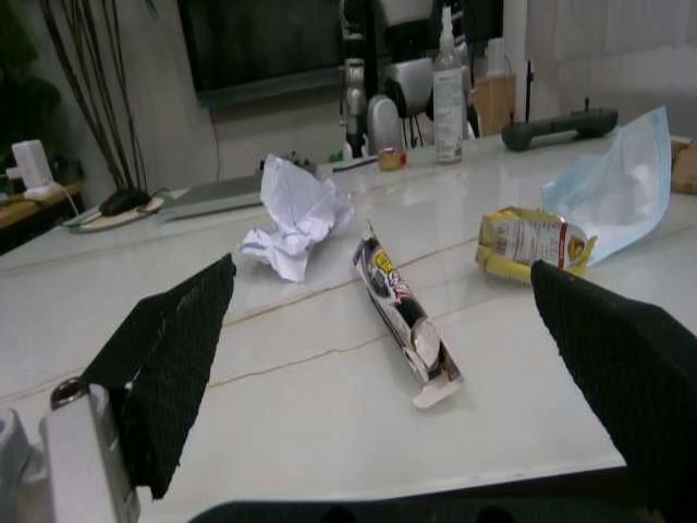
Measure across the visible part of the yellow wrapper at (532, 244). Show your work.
Physical size ≈ 9.7 cm
Opposite edges: (478, 236), (592, 254)
Size in pixels = sqrt((592 - 478)^2 + (254 - 236)^2) = 115 px
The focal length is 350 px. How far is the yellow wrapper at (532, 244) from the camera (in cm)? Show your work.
Distance from the camera = focal length * physical size / size in pixels = 350 * 9.7 / 115 = 29.5 cm
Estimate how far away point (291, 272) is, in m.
0.39
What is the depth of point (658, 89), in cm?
127.5
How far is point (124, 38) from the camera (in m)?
2.30
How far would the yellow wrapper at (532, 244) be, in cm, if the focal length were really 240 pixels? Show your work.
Distance from the camera = focal length * physical size / size in pixels = 240 * 9.7 / 115 = 20.2 cm
